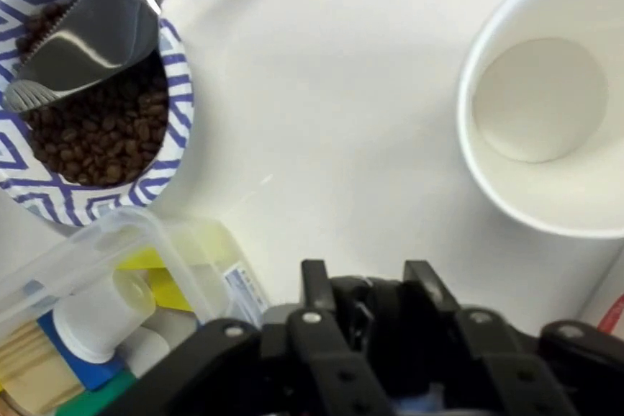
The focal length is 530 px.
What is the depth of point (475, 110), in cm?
27.2
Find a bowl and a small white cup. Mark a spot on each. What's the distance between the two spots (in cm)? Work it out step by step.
Bowl: pixel (65, 202), depth ≈ 32.8 cm
Small white cup: pixel (101, 314), depth ≈ 32.5 cm
Difference in the image plane ≈ 7.3 cm
Depth difference = 32.8 - 32.5 = 0.3 cm
Straight-line distance = √(difference in the image plane² + depth difference²) = √(7.3² + 0.3²) = 7.3 cm
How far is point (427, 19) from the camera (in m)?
0.274
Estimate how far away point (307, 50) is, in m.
0.296
